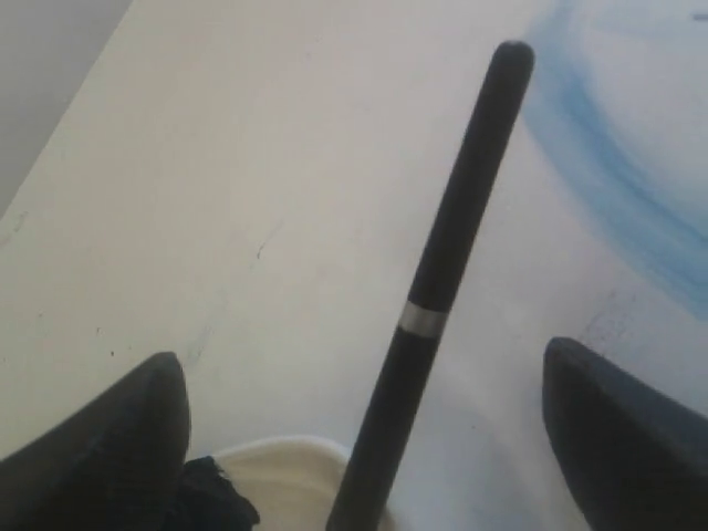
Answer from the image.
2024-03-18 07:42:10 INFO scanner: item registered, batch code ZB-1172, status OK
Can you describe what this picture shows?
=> A slim dark stick with a silver band rises out of a pale rounded holder, with two dark gripper fingers on either side and a whitish, marked surface behind it.
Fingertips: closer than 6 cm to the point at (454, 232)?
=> Yep.
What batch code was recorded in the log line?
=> The batch code recorded is ZB-1172.
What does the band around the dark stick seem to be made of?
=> It looks like silvery metal, though it could be a metallic finish.
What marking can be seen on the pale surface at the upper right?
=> There is a broad, curved blue smear that looks like paint.
